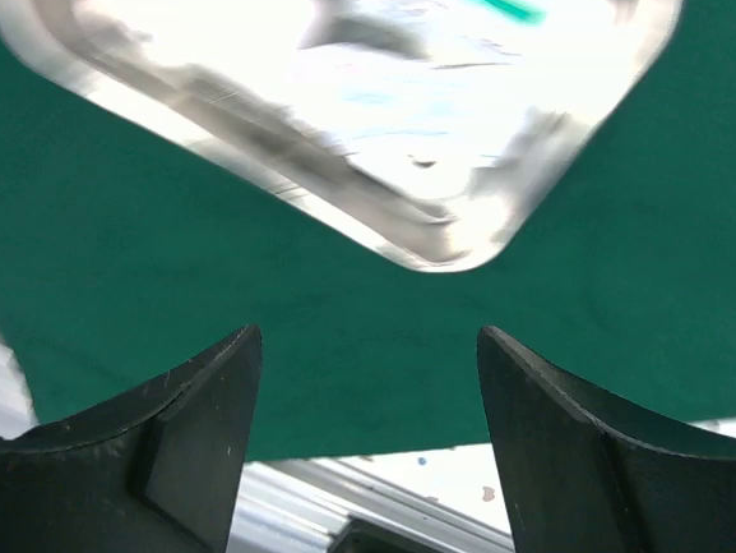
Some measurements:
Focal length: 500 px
Measure the straight-line distance from the fabric at x=147, y=268 to the surface at x=385, y=312. (Unit: centimetres) Answer: 15.0 centimetres.
Of the surface at x=566, y=395 and the fabric at x=147, y=268, which sits deeper in the scene? Answer: The fabric at x=147, y=268.
Work out how much farther the surface at x=341, y=427 lies from the camera than the surface at x=385, y=312 does. (Unit: centimetres) Answer: 4.8 centimetres.
If I'm looking through this camera, how far away is the surface at x=308, y=378? (Unit: centimetres) Answer: 34.4 centimetres.
What is the distance between the camera and the surface at x=223, y=68? (Unit: centimetres) Answer: 24.5 centimetres.
Range to the surface at x=123, y=520? (Unit: centimetres) Answer: 6.8 centimetres.
Give the 3D distance separating the surface at x=123, y=520 and the surface at x=566, y=395. (Unit: centimetres) Answer: 7.4 centimetres.
